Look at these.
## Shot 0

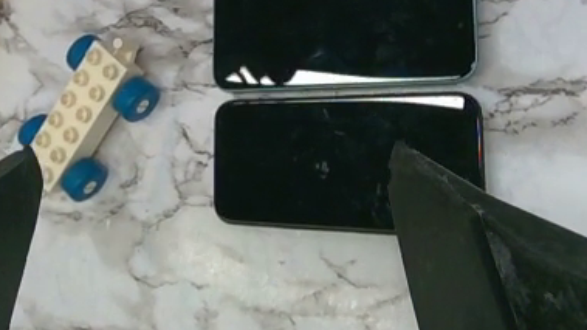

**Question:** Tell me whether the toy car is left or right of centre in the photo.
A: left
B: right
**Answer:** A

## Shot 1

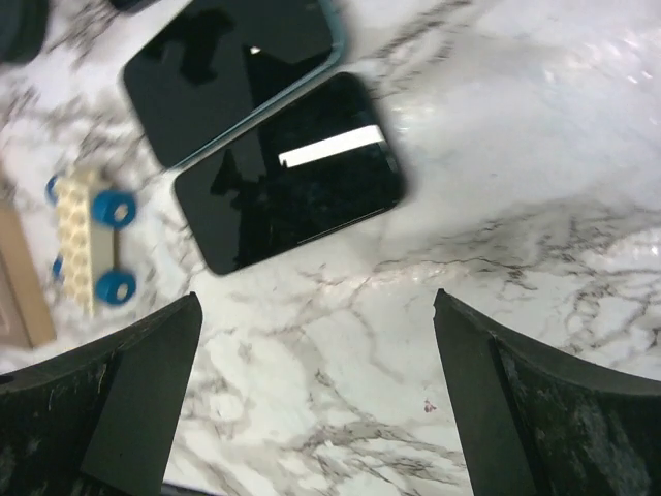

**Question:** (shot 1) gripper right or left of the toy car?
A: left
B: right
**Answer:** B

